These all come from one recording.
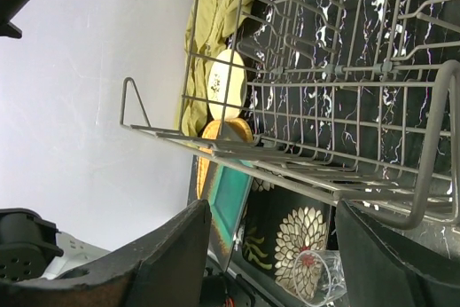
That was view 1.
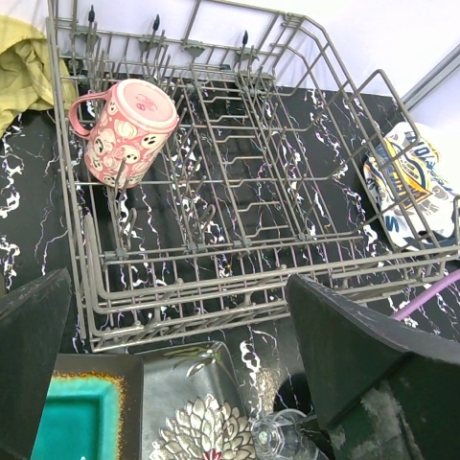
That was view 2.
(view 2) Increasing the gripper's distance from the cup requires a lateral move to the right.
